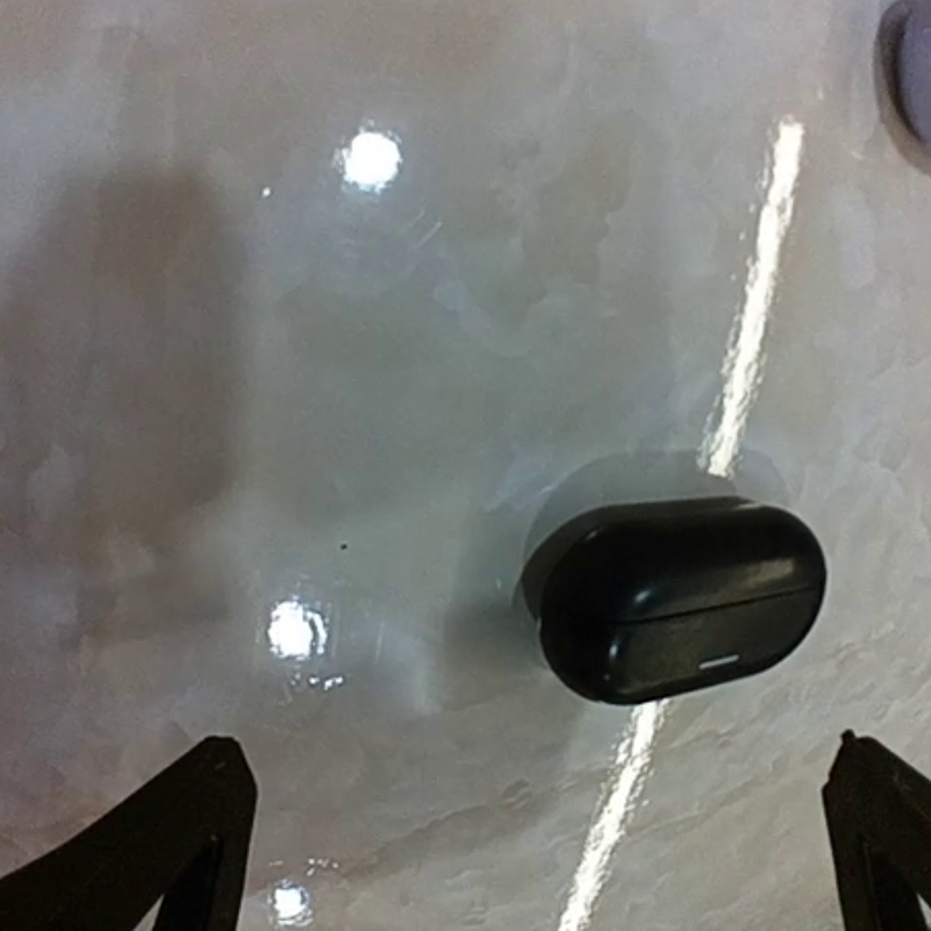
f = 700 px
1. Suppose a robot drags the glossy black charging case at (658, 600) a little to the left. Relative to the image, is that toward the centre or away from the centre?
toward the centre
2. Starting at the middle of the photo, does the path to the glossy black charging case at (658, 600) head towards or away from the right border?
towards
